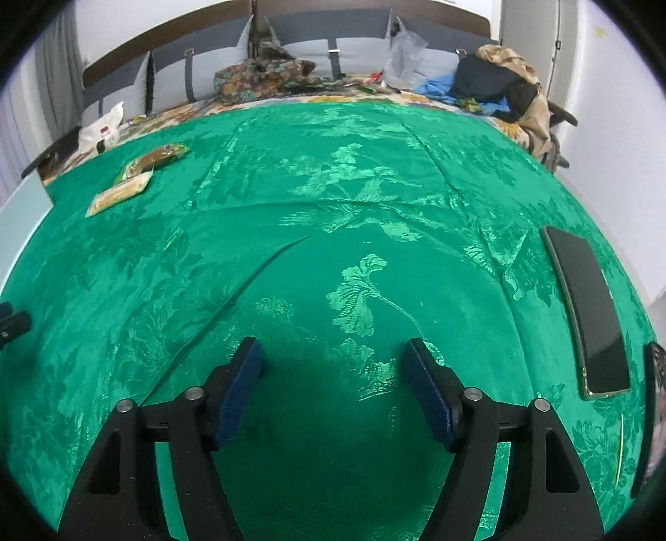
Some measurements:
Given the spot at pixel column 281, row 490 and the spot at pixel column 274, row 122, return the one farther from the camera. Of the two, the spot at pixel column 281, row 490 and the spot at pixel column 274, row 122, the farther is the spot at pixel column 274, row 122.
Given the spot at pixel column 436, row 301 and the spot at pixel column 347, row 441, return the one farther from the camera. Of the two, the spot at pixel column 436, row 301 and the spot at pixel column 347, row 441, the farther is the spot at pixel column 436, row 301.
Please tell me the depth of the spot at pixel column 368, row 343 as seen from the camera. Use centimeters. The spot at pixel column 368, row 343 sits 12.3 cm from the camera.
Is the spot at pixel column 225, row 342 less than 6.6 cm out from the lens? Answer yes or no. no
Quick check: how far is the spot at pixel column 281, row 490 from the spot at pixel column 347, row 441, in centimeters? Measured point to point, the spot at pixel column 281, row 490 and the spot at pixel column 347, row 441 are 3.7 cm apart.
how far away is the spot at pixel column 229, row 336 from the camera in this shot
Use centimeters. From the lens, the spot at pixel column 229, row 336 is about 12.5 cm away.
